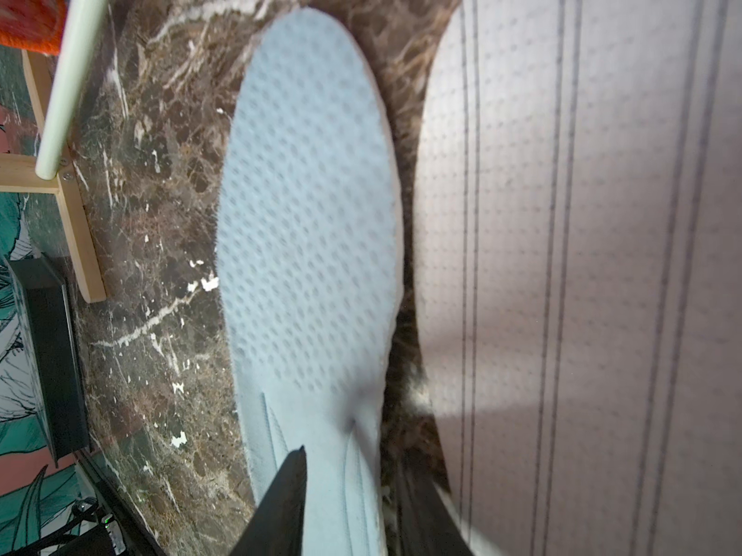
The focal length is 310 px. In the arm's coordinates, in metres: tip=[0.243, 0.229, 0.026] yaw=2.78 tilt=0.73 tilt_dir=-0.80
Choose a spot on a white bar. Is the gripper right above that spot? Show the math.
White bar: at (56, 122)
Going straight down, the gripper lands at: (363, 450)
Gap right in the picture ≈ -0.250 m
Gap up in the picture ≈ 0.131 m
Picture right, in the arm's axes = (cos(yaw), sin(yaw)) = (cos(2.78), sin(2.78)) = (-0.935, 0.354)
Picture up, in the arm's axes = (-sin(yaw), cos(yaw)) = (-0.354, -0.935)
Move = gap right · picture right + gap up · picture up = -0.250 · (-0.935, 0.354) + 0.131 · (-0.354, -0.935) = (0.187, -0.211) m
New position = tip + move = (0.243, 0.229) + (0.187, -0.211) = (0.430, 0.018) m
Length of the move = √(0.187² + (-0.211)²) = 0.282 m
Lined up (within 0.02 m)? 0.282 ≥ 0.02, so no
